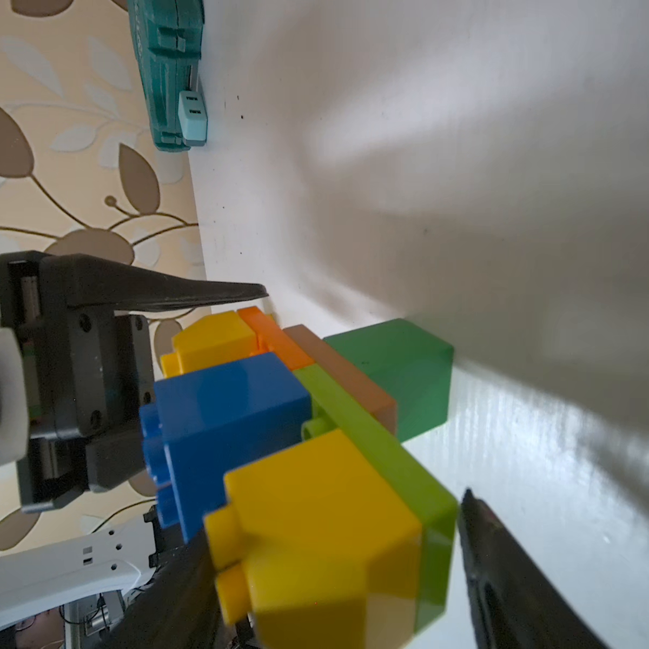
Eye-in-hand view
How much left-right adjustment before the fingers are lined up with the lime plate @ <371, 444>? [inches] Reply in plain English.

Close to 0.3 inches right.

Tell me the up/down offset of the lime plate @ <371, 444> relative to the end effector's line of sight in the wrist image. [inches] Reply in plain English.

1.0 inches up.

